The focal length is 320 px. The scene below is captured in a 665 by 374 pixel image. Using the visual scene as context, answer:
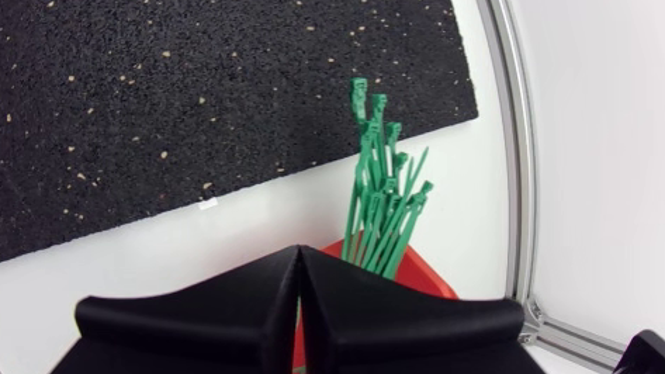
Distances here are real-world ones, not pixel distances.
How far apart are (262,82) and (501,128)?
0.342 meters

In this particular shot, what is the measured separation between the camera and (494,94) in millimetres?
388

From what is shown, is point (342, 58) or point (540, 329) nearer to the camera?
point (342, 58)

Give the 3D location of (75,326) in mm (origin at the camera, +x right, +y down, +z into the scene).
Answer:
(-206, 121, 180)

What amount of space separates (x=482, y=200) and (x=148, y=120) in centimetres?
39.1

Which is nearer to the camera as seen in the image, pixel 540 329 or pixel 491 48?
pixel 491 48

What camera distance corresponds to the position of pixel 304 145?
0.249m

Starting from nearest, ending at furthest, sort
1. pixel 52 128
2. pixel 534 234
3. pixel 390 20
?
pixel 52 128 < pixel 390 20 < pixel 534 234

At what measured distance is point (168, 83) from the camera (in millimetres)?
192

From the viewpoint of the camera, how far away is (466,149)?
363 millimetres

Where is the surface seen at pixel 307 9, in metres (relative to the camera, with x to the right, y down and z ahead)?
(-0.018, -0.146, 0.234)

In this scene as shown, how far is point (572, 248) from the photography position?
0.386 meters

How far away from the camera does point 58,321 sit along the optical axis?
172mm

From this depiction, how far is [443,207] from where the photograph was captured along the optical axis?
1.161ft

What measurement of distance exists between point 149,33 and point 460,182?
1.158 ft

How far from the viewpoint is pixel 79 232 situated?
0.568 feet

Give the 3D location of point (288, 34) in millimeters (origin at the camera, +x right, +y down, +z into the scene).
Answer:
(-33, -120, 230)

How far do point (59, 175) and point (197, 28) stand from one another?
0.146m

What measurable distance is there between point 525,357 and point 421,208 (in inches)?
6.96

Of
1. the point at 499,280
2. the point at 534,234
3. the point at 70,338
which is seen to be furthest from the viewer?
the point at 499,280

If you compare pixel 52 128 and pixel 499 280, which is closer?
pixel 52 128

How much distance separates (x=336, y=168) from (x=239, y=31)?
0.138 metres

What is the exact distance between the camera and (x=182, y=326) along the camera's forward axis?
0.039m
